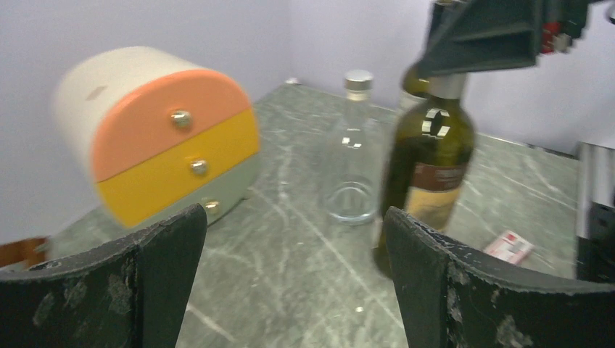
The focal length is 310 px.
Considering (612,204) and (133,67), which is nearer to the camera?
(133,67)

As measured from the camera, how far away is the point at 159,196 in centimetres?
40.3

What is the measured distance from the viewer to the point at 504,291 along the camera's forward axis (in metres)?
0.062

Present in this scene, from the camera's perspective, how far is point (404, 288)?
12.0 centimetres

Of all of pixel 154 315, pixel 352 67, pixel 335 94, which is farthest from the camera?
pixel 335 94

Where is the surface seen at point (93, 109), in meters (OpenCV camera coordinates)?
(-0.238, -0.074, 0.346)

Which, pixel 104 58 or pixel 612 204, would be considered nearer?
pixel 104 58

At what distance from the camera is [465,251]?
3.68 inches

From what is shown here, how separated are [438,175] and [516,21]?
0.416ft

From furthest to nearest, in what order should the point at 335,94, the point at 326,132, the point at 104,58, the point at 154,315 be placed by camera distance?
the point at 335,94 > the point at 326,132 > the point at 104,58 > the point at 154,315

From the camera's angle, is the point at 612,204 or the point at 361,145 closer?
the point at 361,145

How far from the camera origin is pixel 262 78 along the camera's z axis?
0.820 meters

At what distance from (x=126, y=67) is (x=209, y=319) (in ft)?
1.098

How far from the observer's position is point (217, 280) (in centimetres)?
44.1

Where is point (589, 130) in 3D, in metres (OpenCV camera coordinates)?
(0.553, -0.088, 0.604)

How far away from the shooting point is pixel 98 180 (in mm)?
344

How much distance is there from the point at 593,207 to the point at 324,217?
0.428m

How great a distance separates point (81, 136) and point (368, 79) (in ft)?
1.106

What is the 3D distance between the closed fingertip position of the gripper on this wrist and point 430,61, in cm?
17.0

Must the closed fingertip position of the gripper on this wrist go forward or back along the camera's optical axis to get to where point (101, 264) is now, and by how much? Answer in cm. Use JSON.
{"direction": "back", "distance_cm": 7.3}

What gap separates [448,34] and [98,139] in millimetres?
345

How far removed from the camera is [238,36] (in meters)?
0.708

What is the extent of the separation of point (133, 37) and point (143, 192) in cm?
30.5

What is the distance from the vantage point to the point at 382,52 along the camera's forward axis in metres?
0.744

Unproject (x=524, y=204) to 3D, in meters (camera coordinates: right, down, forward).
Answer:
(0.363, 0.047, 0.515)

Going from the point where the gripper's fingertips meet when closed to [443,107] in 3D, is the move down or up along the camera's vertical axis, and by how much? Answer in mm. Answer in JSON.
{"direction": "up", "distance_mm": 75}

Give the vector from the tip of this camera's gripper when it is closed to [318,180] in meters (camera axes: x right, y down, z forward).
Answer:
(0.027, -0.010, 0.438)
